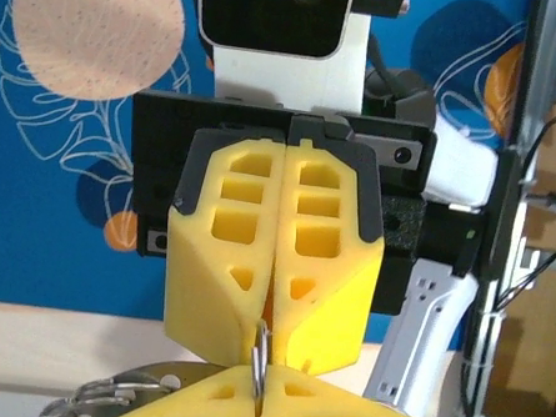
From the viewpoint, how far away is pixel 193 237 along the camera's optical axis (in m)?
0.108

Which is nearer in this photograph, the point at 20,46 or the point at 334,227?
the point at 334,227

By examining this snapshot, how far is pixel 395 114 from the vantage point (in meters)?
0.262

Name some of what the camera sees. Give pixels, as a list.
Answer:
- keyring (260, 348)

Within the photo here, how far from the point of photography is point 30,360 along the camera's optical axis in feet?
2.425

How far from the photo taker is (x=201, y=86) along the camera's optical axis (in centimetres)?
69.8

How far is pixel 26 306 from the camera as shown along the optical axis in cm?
72.7

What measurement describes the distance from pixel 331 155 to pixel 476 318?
0.707 m

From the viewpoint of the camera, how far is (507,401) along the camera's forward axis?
40.94 inches

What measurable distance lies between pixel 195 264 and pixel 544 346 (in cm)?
111.4

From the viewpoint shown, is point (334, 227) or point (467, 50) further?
point (467, 50)

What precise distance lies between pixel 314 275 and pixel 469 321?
742mm

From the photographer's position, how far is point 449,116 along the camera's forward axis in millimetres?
730

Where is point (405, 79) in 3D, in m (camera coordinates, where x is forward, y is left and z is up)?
(0.287, -0.073, 0.075)

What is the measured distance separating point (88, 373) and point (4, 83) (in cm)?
45.3

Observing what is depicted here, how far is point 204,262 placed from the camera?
104mm

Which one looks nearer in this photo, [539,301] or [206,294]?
[206,294]

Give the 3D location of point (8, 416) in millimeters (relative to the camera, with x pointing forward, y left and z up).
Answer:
(659, 375, -289)
